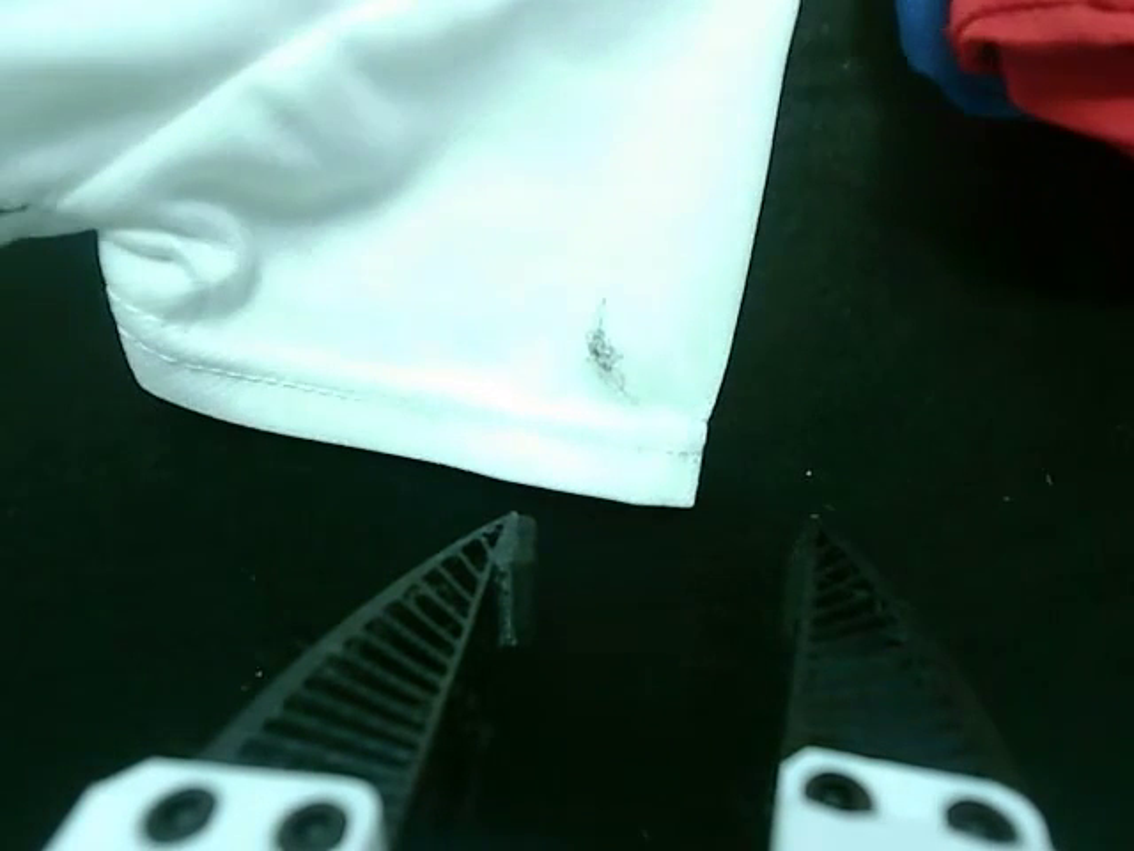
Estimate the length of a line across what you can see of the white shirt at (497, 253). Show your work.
Physical size ≈ 12.6 cm
Edges: (100, 253), (750, 253)
Size in the image = 750 - 100 = 650 px
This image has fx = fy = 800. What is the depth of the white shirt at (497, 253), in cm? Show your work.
Distance from the camera = focal length · physical size / size in the image = 800 · 12.6 / 650 = 15.5 cm
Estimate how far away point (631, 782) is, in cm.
17.2
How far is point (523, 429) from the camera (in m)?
0.160
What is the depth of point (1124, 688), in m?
0.165
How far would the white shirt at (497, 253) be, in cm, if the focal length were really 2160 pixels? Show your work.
Distance from the camera = focal length · physical size / size in the image = 2160 · 12.6 / 650 = 41.9 cm
